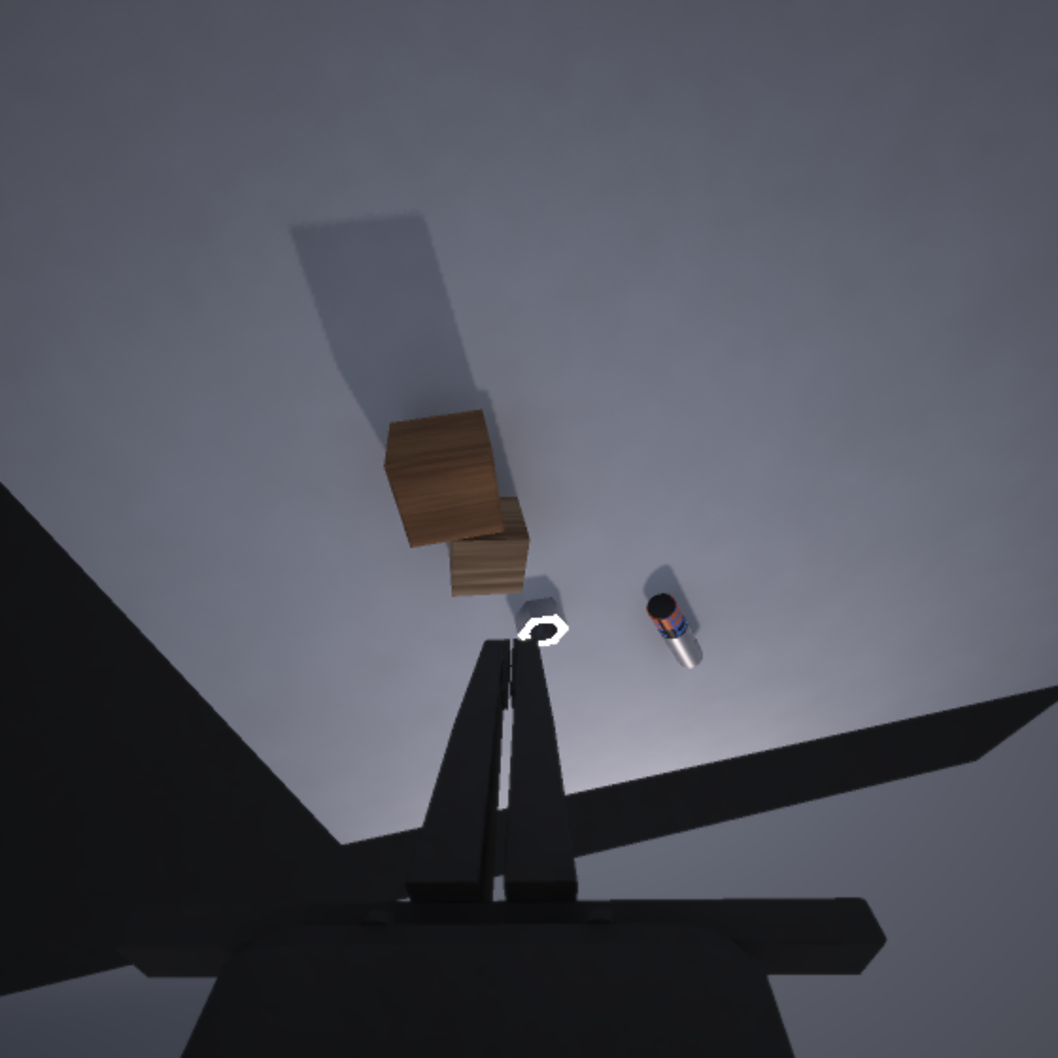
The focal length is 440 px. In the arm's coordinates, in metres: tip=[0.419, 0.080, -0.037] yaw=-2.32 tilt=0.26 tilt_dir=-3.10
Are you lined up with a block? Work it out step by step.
Block: pixel (492, 556)
Spot straight below the gripper: (492, 541)
Offset right in the image ≈ -0.001 m
Offset up in the image ≈ -0.008 m
Image right, in the arm's axes = (cos(yaw), sin(yaw)) = (cos(-2.32), sin(-2.32)) = (-0.681, -0.732)
Image up, in the arm's axes = (-sin(yaw), cos(yaw)) = (0.732, -0.681)
Move = offset right * image right + offset up * image up = -0.001 * (-0.681, -0.732) + (-0.008) * (0.732, -0.681) = (-0.005, 0.006) m
New position = tip + move = (0.419, 0.080) + (-0.005, 0.006) = (0.414, 0.086) m
Length of the move = sqrt((-0.005)^2 + 0.006^2) = 0.008 m
Lined up (within 0.02 m)? 0.008 < 0.02, so yes
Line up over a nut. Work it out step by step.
Nut: pixel (539, 614)
Spot straight below the gripper: (492, 541)
Offset right in the image ≈ 0.021 m
Offset up in the image ≈ -0.074 m
Image right, in the arm's axes = (cos(yaw), sin(yaw)) = (cos(-2.32), sin(-2.32)) = (-0.681, -0.732)
Image up, in the arm's axes = (-sin(yaw), cos(yaw)) = (0.732, -0.681)
Move = offset right * image right + offset up * image up = 0.021 * (-0.681, -0.732) + (-0.074) * (0.732, -0.681) = (-0.068, 0.035) m
New position = tip + move = (0.419, 0.080) + (-0.068, 0.035) = (0.351, 0.115) m
Length of the move = sqrt((-0.068)^2 + 0.035^2) = 0.076 m
Lined up to begin with (within 0.02 m)? 0.076 >= 0.02, so no
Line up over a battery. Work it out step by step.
Battery: pixel (675, 630)
Spot straight below the gripper: (492, 541)
Offset right in the image ≈ 0.103 m
Offset up in the image ≈ -0.102 m
Image right, in the arm's axes = (cos(yaw), sin(yaw)) = (cos(-2.32), sin(-2.32)) = (-0.681, -0.732)
Image up, in the arm's axes = (-sin(yaw), cos(yaw)) = (0.732, -0.681)
Move = offset right * image right + offset up * image up = 0.103 * (-0.681, -0.732) + (-0.102) * (0.732, -0.681) = (-0.145, -0.006) m
New position = tip + move = (0.419, 0.080) + (-0.145, -0.006) = (0.274, 0.074) m
Length of the move = sqrt((-0.145)^2 + (-0.006)^2) = 0.145 m
Lined up to begin with (within 0.02 m)? 0.145 >= 0.02, so no
